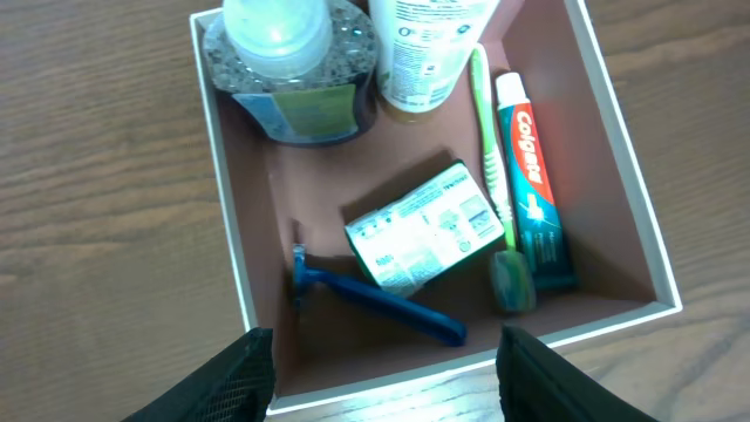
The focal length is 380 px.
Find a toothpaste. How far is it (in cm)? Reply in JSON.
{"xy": [543, 245], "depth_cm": 24.6}
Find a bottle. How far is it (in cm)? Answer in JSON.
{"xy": [290, 48], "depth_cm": 14.9}
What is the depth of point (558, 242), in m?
0.247
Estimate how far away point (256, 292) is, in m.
0.178
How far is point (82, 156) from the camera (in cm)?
26.5
